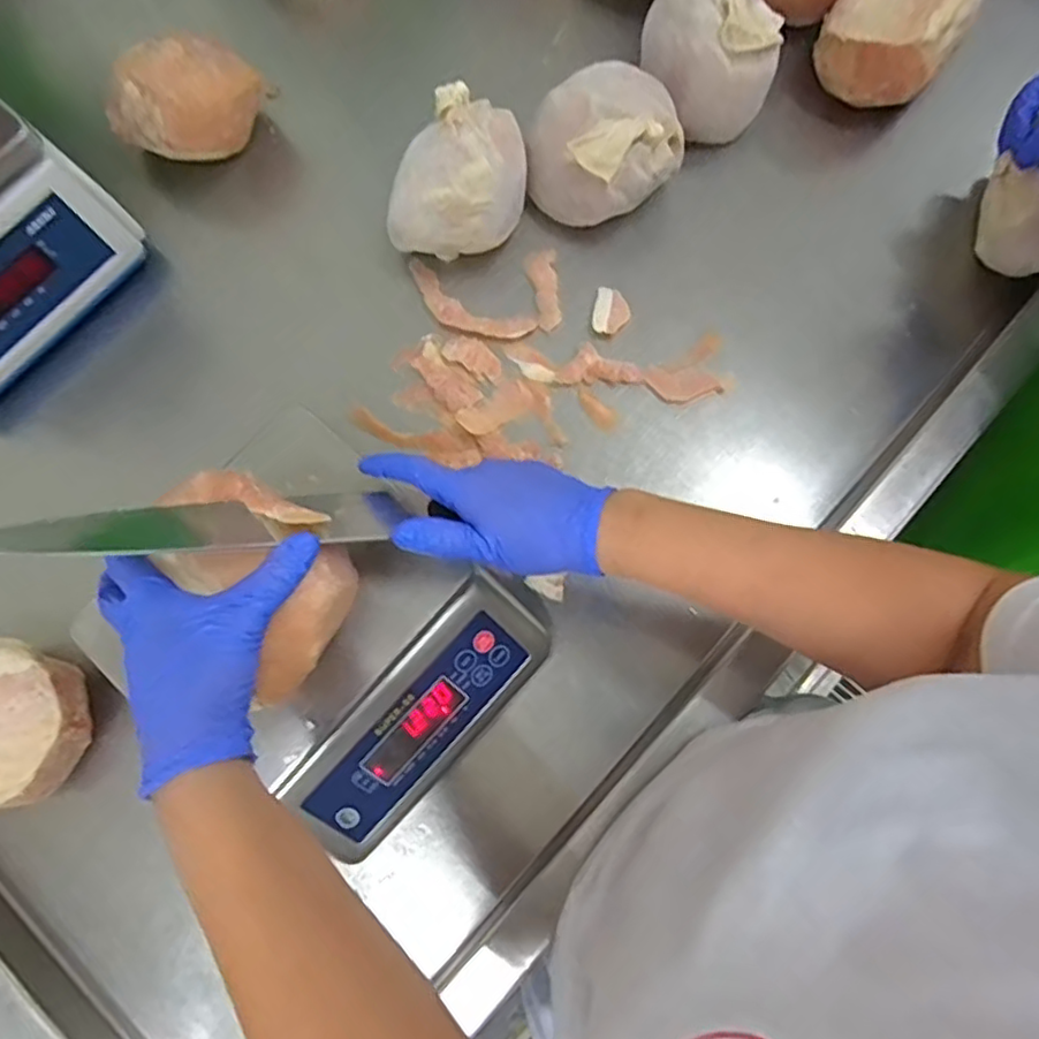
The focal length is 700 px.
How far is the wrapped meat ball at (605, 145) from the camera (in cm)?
63.4
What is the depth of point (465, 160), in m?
0.56
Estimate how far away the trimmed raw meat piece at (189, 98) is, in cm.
64.2
